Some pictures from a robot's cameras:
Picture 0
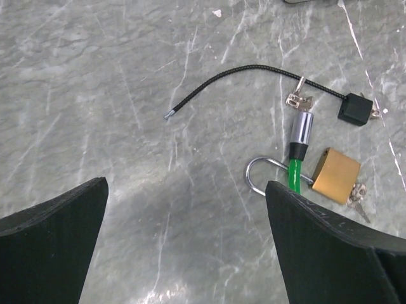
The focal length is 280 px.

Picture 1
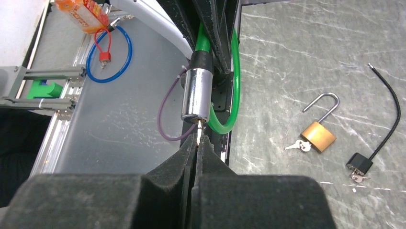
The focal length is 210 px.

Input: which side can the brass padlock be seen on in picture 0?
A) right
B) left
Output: A)
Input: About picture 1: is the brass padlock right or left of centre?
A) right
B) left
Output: A)
